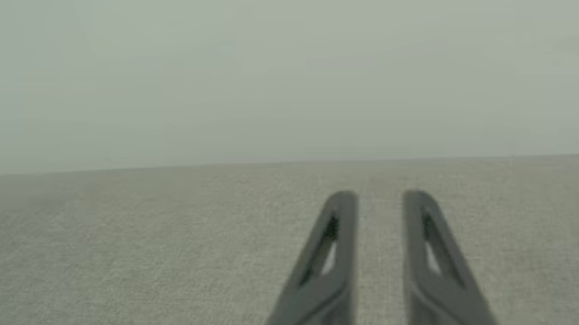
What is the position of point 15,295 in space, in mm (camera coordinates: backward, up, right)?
(-379, -88, -178)

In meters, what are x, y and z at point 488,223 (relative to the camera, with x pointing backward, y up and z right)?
(-0.369, -0.043, 0.142)

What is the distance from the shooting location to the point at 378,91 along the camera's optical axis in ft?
2.201

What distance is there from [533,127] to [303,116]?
0.295 meters

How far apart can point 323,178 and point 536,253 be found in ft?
0.681

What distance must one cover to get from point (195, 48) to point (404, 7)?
272 mm

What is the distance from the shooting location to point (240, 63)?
70.5 centimetres

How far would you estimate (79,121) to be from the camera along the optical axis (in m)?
0.808

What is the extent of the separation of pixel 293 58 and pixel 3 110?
17.49 inches

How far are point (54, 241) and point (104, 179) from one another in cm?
12.6

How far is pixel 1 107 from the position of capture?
837 mm

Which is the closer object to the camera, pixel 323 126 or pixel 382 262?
pixel 382 262

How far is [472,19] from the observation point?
1.984 feet

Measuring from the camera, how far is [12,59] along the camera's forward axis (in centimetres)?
79.7

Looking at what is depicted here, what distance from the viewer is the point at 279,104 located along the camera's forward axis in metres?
0.714

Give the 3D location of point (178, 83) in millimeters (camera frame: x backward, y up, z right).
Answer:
(-741, 105, -143)

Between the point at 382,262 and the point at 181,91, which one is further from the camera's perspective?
the point at 181,91

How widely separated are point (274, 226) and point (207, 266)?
61 mm

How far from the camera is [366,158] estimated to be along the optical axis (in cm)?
71.0

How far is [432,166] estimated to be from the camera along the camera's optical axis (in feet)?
1.575
